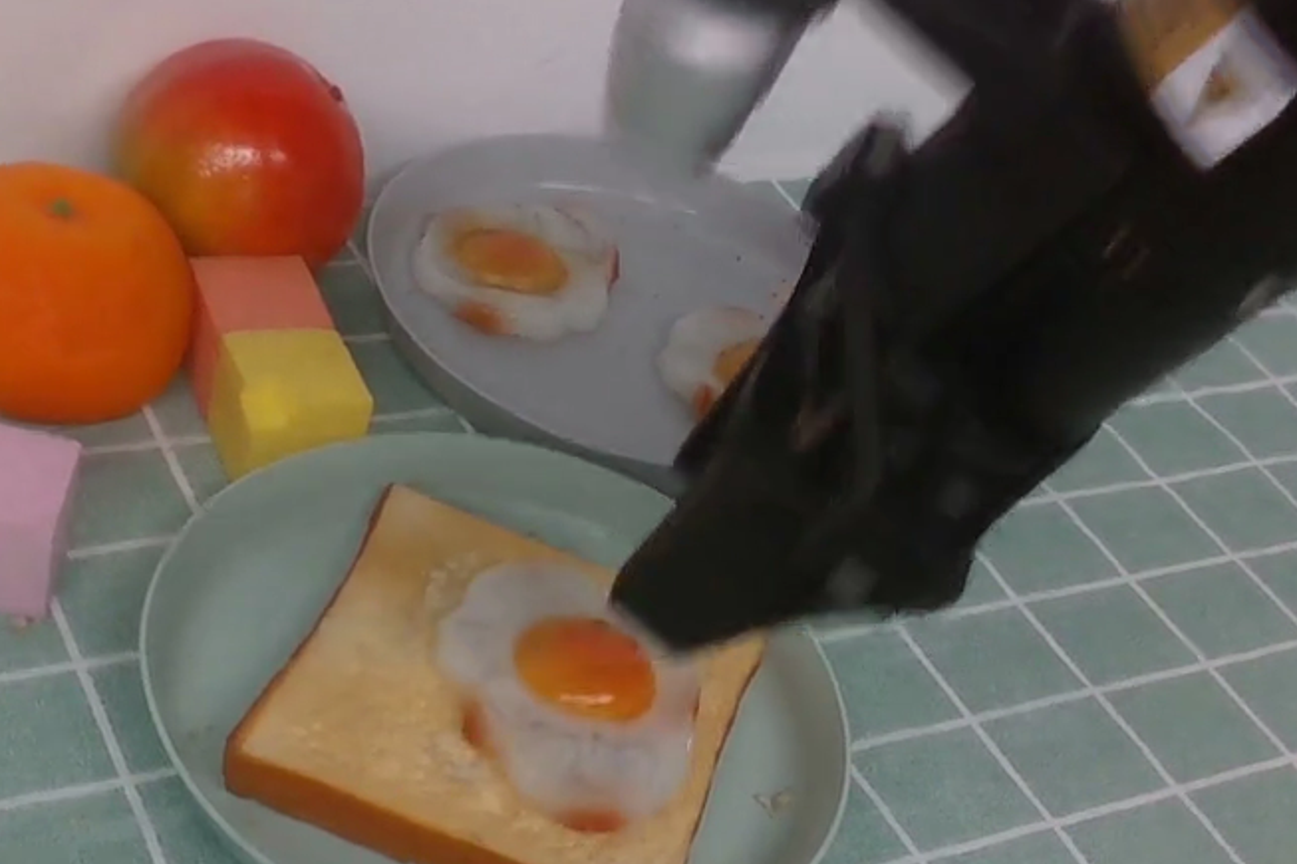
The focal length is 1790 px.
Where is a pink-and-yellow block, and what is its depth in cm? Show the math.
Position in the image: (285, 398)
Endpoints: (190, 376), (334, 329)
Apparent size = sqrt((334 - 190)^2 + (376 - 329)^2) = 151 px
True size: about 4.6 cm
Distance from the camera = focal length * true size / apparent size = 1790 * 4.6 / 151 = 54.5 cm
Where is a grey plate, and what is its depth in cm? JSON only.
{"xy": [567, 394], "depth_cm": 59.5}
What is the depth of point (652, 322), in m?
0.640
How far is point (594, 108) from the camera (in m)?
0.664
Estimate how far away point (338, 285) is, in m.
0.605
